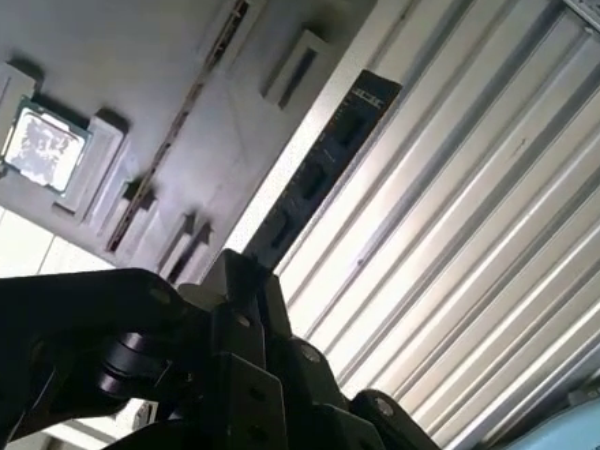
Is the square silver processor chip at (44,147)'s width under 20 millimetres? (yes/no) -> No.
